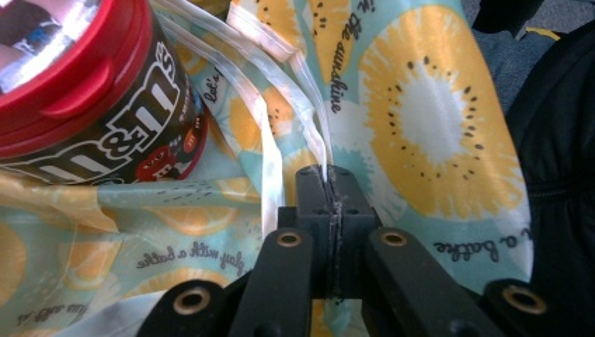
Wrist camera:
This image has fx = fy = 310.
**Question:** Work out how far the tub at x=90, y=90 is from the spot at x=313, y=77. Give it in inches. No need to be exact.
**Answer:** about 3in

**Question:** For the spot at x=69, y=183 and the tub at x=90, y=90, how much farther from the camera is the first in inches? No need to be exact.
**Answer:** about 1in

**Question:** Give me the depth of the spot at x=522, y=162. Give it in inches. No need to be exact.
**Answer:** about 7in

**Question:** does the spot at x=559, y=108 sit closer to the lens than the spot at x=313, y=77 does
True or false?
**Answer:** false

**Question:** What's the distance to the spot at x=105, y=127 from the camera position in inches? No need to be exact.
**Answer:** about 3in

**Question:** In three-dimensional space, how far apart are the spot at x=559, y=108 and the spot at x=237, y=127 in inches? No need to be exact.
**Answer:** about 7in

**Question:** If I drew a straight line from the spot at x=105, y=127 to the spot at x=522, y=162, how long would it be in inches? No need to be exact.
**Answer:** about 8in

